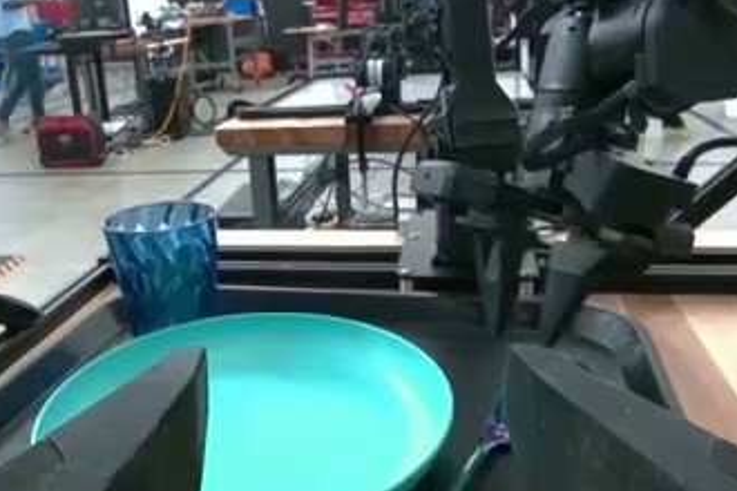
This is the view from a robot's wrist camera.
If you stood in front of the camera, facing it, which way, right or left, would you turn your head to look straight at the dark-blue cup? right
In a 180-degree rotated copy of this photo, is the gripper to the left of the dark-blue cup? yes
